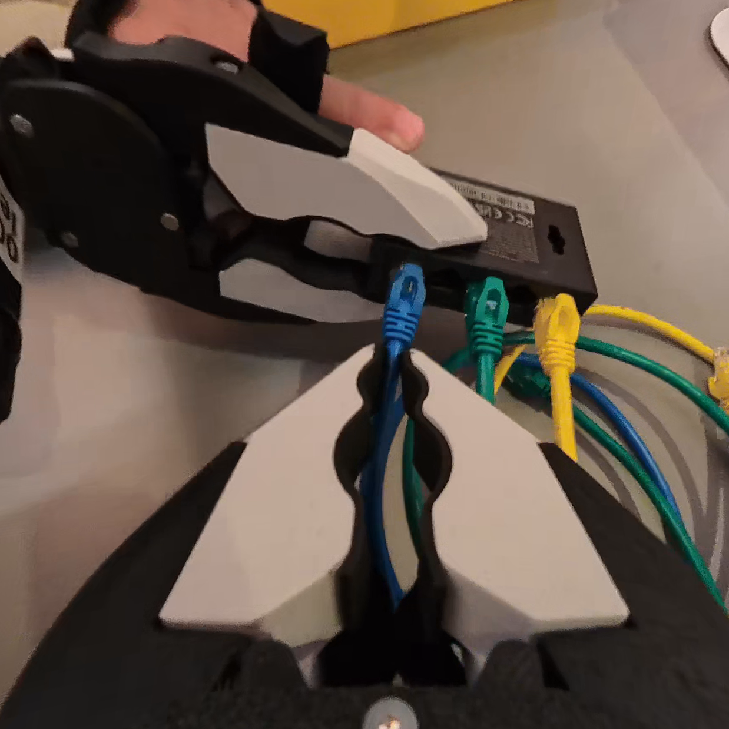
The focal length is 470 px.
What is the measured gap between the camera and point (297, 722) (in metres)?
0.048

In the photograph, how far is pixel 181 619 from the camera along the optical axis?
0.063 meters

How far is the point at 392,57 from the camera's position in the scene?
31.8cm

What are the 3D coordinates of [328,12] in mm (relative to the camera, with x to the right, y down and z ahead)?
(-18, -201, 294)

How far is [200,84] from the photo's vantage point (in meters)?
0.134

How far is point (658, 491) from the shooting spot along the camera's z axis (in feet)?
0.684

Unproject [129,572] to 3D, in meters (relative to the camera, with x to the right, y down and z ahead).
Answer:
(-0.034, 0.031, 0.071)

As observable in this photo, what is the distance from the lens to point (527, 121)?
11.97 inches

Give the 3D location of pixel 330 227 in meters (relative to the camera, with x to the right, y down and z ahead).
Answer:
(-0.013, -0.055, 0.205)

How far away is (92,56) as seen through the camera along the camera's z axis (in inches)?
5.24

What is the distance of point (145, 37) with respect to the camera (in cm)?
16.6

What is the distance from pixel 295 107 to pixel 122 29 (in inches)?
2.74

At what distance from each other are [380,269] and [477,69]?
0.225 meters

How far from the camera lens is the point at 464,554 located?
69 mm

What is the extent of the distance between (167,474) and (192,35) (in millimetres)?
173
